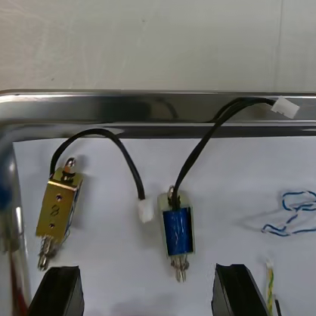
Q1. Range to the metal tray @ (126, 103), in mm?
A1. 115 mm.

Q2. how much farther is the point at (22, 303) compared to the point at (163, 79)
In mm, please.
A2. 22 mm.

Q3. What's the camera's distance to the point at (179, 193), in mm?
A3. 158 mm.

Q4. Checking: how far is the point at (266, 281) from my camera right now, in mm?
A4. 186 mm.

